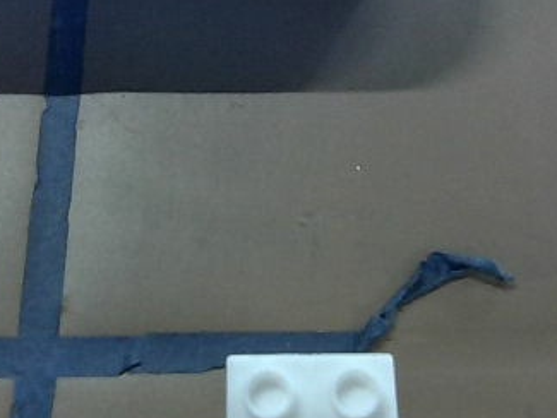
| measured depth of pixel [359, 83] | 0.23 m. |
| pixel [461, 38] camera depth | 0.24 m. |
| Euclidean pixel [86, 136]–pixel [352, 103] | 0.08 m. |
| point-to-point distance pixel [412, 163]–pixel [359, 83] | 0.03 m. |
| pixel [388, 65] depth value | 0.23 m. |
